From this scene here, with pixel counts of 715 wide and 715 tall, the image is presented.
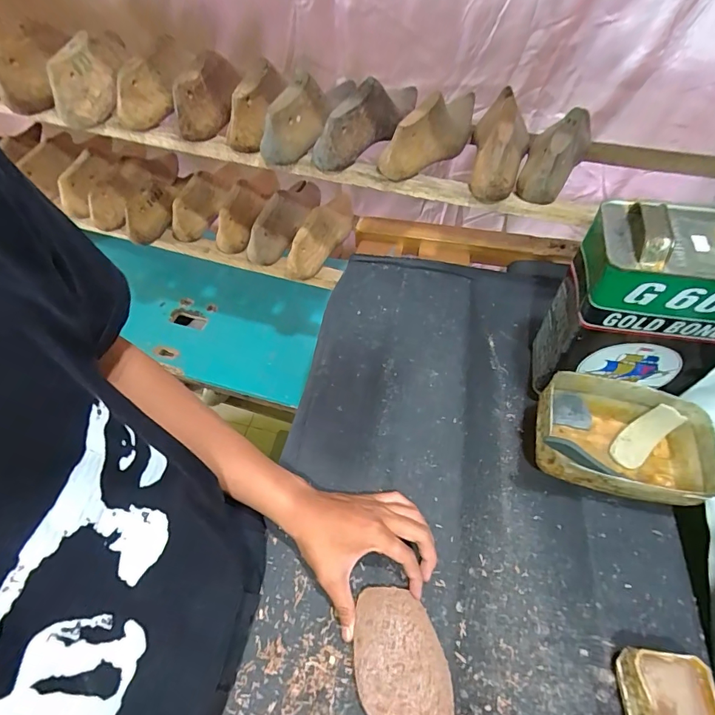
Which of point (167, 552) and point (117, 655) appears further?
point (167, 552)

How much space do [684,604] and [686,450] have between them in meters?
0.17

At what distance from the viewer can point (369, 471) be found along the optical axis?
512 millimetres

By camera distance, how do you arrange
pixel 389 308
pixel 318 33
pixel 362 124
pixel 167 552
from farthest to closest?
pixel 318 33 → pixel 389 308 → pixel 362 124 → pixel 167 552

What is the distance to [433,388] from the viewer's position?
22.75 inches

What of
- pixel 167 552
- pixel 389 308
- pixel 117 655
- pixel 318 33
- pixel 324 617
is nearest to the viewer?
pixel 117 655

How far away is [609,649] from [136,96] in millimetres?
845

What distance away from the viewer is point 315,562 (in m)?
0.41

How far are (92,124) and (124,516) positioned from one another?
587 mm

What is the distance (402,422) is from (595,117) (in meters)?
0.76

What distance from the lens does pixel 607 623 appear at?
418 mm

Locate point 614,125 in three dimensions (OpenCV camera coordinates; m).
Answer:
(0.518, -0.468, 0.846)

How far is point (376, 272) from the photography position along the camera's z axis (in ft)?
2.30

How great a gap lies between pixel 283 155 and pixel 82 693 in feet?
1.79

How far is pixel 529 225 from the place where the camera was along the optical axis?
1.00 metres

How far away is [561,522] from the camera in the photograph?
48.7cm

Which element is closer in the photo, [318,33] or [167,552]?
[167,552]

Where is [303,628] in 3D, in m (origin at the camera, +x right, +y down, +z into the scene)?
(-0.053, 0.267, 0.414)

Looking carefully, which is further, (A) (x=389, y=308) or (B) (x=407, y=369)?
(A) (x=389, y=308)

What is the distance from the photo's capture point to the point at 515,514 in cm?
51.0

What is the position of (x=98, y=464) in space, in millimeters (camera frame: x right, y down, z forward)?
(-141, 58, 229)

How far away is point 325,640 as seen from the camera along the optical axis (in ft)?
1.34

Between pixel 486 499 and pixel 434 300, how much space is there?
1.018 ft
